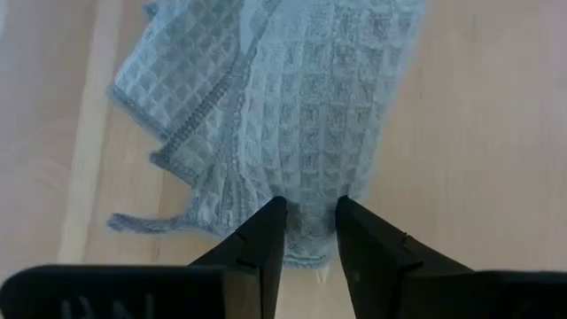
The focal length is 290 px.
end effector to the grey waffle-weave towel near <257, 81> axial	11 mm
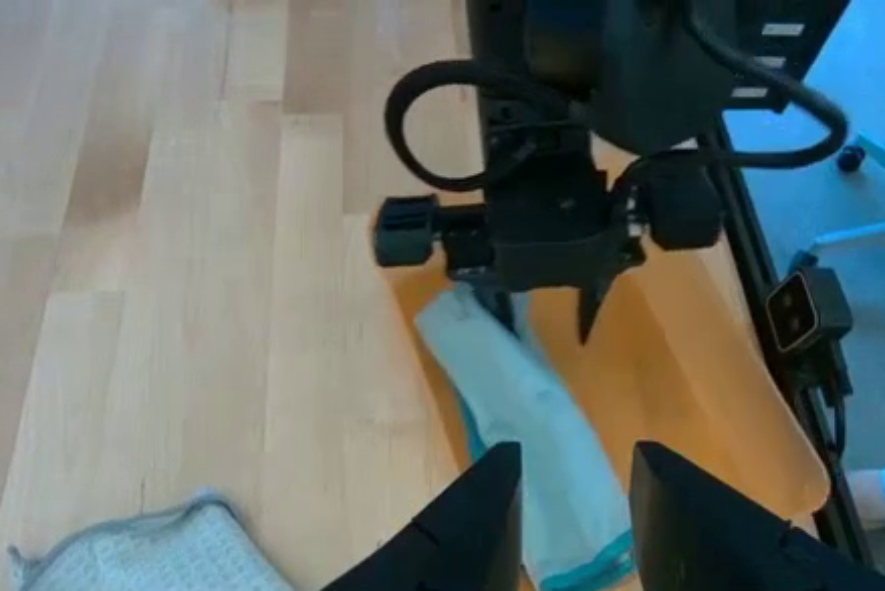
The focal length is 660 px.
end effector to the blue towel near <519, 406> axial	239 mm
